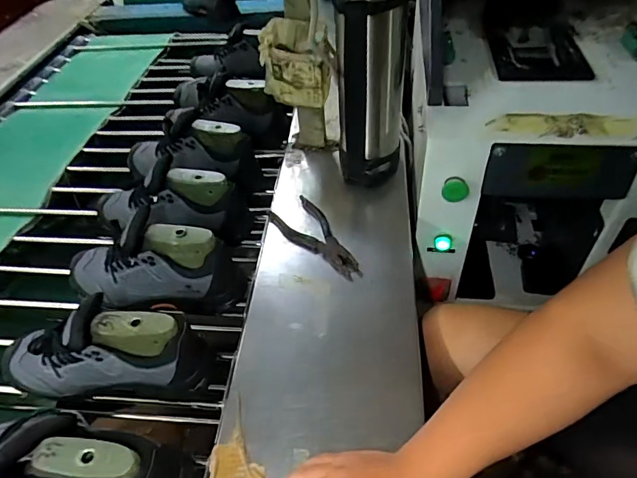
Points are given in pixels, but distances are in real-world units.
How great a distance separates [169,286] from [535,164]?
569 millimetres

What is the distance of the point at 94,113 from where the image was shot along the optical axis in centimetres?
120.1

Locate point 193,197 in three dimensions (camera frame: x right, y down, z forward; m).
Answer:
(-0.205, -0.069, 0.718)

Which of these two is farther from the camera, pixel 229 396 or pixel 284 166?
pixel 284 166

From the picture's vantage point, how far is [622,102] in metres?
0.679

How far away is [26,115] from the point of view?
1225 mm

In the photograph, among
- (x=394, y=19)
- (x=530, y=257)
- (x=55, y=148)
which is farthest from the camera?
(x=55, y=148)

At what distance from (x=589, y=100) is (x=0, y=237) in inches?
42.29

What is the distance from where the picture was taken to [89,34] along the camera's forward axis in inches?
64.79

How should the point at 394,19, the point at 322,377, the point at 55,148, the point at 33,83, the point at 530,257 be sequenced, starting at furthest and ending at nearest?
the point at 33,83 > the point at 55,148 > the point at 530,257 > the point at 394,19 > the point at 322,377

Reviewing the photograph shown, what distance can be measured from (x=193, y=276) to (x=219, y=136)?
30.5 centimetres

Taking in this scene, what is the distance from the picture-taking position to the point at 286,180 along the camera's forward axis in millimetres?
879

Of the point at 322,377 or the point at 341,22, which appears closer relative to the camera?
the point at 322,377

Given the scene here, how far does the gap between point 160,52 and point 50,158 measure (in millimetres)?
569

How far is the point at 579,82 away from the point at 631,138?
15.2 cm

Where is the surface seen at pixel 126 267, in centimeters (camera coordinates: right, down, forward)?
(-28.4, 4.2, 64.8)

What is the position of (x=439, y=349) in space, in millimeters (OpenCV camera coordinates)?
(176, 161, 642)

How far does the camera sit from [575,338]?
1.243 ft

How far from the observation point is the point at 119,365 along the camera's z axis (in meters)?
0.537

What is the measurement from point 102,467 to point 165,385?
15.2cm

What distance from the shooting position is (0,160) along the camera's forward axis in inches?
44.12

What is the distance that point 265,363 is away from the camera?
0.574 m

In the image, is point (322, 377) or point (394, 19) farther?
point (394, 19)
